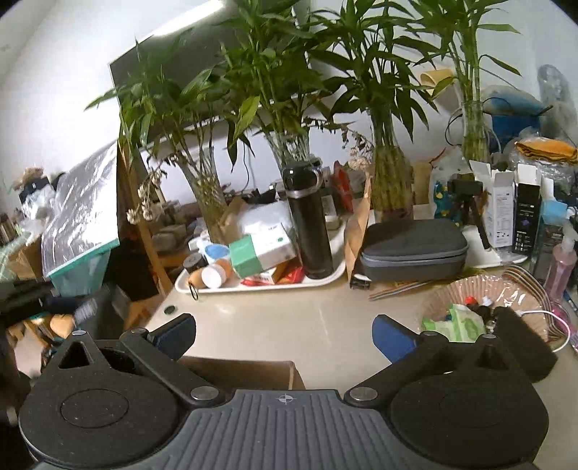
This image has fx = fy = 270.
(1) How far away from the viewer does the black flask near (310,224) sit?
Solution: That's 52.0 cm.
(2) How far away from the viewer does the green-and-white carton near (261,250) sit?
Solution: That's 56.9 cm.
(3) How far away from the viewer does point (481,280) sit?
Solution: That's 39.6 cm.
(4) How far away from the viewer does point (178,210) sit?
Solution: That's 125.6 cm.
(5) How far away from the viewer does point (310,372) sit?
Solution: That's 39.5 cm.
(6) How far away from the viewer does point (210,161) sit?
Solution: That's 68.1 cm.
(7) Which sits in front relative to the camera, point (151,212) or point (184,47)?
Solution: Point (151,212) is nearer.
(8) Can you tell how far point (292,323) is from the camera?
Solution: Close to 49.9 cm.
